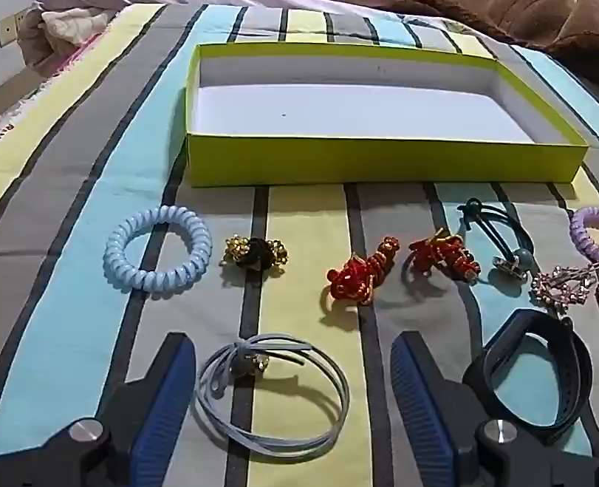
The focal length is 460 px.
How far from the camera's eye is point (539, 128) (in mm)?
332

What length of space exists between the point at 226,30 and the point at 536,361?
429 mm

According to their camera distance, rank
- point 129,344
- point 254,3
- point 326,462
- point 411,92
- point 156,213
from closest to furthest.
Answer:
1. point 326,462
2. point 129,344
3. point 156,213
4. point 411,92
5. point 254,3

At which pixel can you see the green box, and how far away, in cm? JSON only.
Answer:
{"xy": [372, 159], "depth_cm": 25.6}

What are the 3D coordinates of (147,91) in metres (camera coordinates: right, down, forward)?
(-0.122, -0.121, 0.335)

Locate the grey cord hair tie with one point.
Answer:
(272, 397)

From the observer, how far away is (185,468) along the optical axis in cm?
14.2

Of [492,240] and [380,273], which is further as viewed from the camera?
[492,240]

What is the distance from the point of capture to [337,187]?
0.265 m

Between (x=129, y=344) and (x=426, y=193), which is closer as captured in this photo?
(x=129, y=344)

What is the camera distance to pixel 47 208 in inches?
8.97

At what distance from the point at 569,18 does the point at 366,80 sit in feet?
1.699

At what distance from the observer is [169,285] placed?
0.647 feet

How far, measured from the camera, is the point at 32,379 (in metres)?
0.157

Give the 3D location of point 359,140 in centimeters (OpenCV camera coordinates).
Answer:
(3.3, -5.6, 24.4)

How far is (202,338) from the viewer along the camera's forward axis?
0.184m

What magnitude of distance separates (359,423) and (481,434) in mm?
93

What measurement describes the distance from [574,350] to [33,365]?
236 mm

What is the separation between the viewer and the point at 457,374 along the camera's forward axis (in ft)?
0.582
